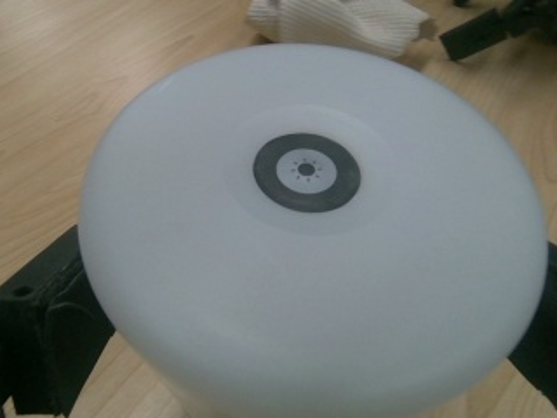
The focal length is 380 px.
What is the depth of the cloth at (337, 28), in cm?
26.9
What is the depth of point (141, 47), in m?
0.302
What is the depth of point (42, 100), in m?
0.261
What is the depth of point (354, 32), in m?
0.253
